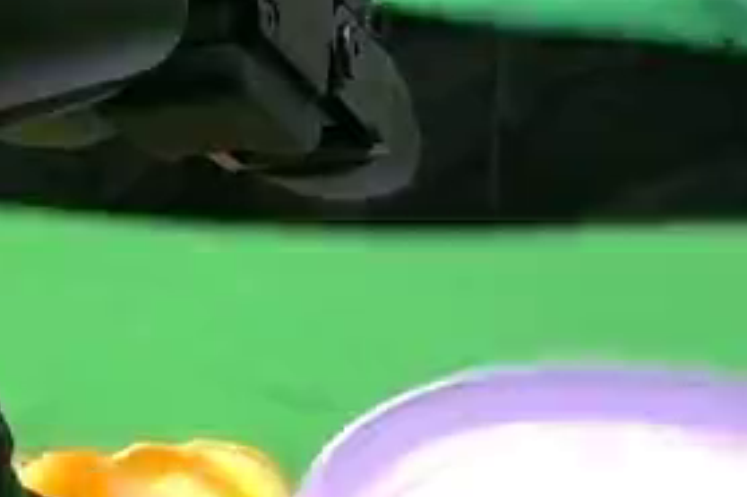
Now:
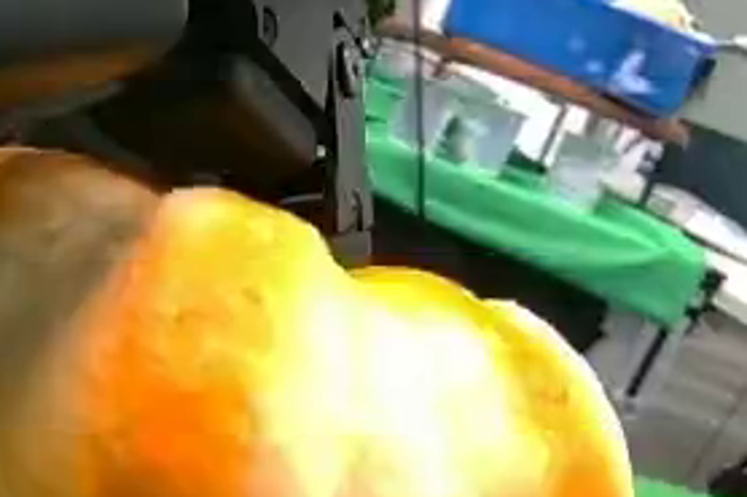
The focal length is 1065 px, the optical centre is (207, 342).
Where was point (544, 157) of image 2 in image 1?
out of view
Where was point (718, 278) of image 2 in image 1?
out of view
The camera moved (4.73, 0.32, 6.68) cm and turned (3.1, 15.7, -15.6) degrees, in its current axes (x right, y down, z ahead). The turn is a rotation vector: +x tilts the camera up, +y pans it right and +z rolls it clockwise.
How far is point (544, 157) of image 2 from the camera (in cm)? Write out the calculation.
Same point in image 1: out of view, so can't triangulate
Depth ≈ 97.2 cm
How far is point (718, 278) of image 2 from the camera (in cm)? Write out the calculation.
Same point in image 1: out of view, so can't triangulate
Depth ≈ 93.6 cm
